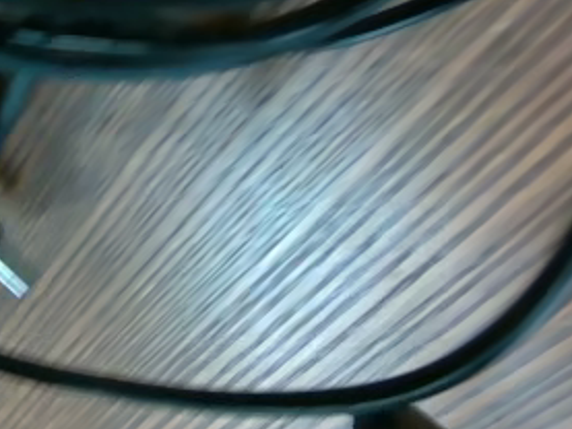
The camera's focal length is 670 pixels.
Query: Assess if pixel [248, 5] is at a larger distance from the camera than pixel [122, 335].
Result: No
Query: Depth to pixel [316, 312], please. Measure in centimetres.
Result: 15.3 cm
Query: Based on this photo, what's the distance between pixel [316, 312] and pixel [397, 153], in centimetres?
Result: 4.5 cm
